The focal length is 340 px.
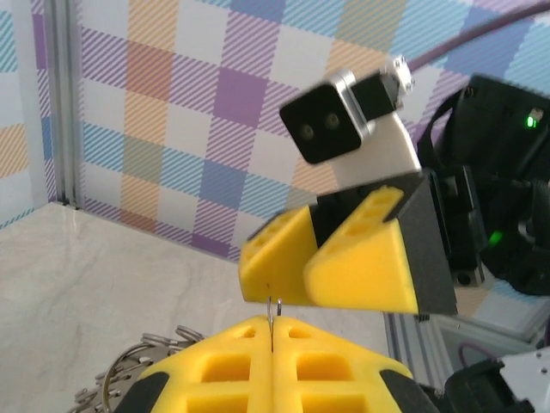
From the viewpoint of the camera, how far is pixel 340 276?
0.118 m

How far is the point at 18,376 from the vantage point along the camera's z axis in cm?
39.1

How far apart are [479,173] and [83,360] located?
0.479 meters

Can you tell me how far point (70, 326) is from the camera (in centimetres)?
46.2

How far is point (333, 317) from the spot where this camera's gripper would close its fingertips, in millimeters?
548

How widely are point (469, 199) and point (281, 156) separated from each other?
49.1cm

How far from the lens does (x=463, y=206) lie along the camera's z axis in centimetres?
16.0

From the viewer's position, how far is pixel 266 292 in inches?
6.13

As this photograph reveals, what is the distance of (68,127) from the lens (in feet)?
2.197

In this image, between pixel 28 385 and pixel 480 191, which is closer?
pixel 480 191

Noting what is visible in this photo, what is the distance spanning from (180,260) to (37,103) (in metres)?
0.391

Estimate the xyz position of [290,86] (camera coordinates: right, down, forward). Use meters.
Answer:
(0.036, -0.208, 0.578)

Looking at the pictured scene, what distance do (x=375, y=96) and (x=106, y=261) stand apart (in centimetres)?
55.8

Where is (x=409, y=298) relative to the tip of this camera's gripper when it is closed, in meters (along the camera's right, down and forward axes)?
(0.048, -0.003, 0.025)

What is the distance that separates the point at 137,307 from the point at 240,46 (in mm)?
455

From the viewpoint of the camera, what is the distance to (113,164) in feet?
2.350

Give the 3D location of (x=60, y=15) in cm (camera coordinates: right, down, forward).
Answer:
(-36.1, -33.0, 57.6)

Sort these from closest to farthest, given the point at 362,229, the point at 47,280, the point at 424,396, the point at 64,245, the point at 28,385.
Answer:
the point at 424,396 → the point at 362,229 → the point at 28,385 → the point at 47,280 → the point at 64,245

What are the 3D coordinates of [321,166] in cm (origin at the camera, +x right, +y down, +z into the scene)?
(9.6, -7.6, 62.7)

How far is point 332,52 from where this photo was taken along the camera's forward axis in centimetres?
54.4

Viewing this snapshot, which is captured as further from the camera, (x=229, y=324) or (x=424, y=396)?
(x=229, y=324)

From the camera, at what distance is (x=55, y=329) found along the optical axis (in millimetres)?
452

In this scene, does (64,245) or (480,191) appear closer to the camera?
(480,191)

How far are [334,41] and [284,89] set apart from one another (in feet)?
0.356

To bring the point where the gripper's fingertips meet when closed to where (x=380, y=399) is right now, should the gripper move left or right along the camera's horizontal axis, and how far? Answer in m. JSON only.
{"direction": "right", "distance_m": 0.017}

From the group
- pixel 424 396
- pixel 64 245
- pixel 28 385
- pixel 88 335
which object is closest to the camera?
pixel 424 396

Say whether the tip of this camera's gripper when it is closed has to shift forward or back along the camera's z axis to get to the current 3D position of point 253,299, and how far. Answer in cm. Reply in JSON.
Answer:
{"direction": "forward", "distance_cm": 5.8}
